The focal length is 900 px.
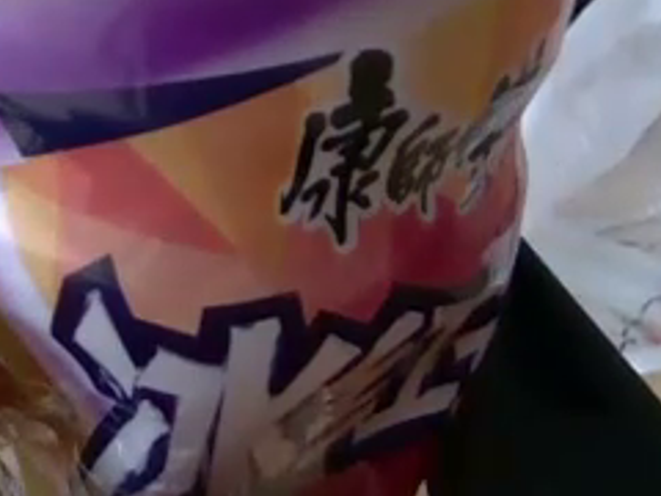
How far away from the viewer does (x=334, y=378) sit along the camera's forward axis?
0.263 feet

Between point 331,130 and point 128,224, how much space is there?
0.017 meters

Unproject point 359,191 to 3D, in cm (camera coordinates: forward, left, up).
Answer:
(7.0, -0.2, 0.4)

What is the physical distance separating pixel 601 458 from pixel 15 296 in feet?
0.169

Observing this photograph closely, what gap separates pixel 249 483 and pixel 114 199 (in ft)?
0.105

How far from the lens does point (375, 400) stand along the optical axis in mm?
85

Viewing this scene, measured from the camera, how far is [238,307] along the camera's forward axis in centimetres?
7.2

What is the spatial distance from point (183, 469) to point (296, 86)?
1.48 inches

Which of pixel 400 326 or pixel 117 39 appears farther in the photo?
pixel 400 326

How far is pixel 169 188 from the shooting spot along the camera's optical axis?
0.215 feet

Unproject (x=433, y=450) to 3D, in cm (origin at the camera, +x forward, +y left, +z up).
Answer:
(9.7, -1.0, -2.0)

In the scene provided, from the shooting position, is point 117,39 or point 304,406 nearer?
point 117,39

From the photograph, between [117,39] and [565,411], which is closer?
[117,39]

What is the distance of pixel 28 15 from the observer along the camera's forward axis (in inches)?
2.33

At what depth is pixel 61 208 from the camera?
0.067 metres

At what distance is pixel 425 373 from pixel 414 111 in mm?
28

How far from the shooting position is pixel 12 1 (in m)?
0.059

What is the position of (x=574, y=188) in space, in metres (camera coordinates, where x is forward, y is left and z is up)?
(0.594, -0.143, 0.038)

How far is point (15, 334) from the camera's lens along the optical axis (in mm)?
76

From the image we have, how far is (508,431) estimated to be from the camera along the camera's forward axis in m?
0.086
